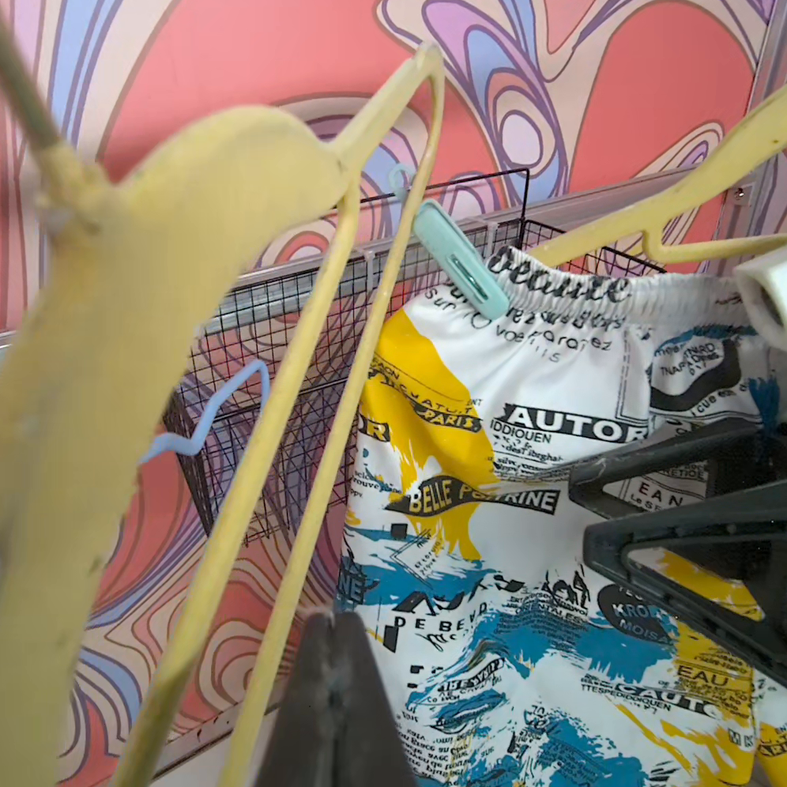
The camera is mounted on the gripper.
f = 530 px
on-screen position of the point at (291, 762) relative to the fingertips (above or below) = below
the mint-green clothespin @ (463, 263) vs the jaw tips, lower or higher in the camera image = higher
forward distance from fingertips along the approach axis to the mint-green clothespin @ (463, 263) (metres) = 0.171
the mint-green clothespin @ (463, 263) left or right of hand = right
